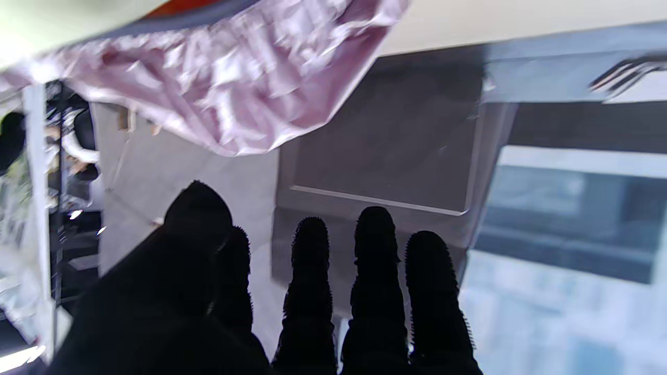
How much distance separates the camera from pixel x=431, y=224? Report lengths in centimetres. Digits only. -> 44.8
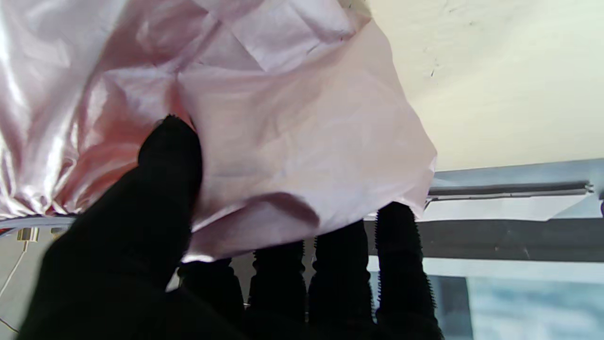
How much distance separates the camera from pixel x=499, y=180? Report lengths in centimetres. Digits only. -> 42.3
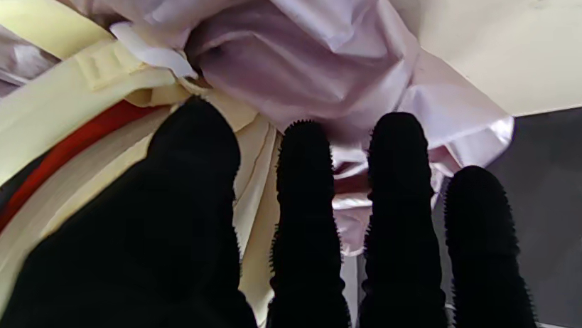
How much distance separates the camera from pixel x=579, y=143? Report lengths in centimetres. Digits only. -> 40.6
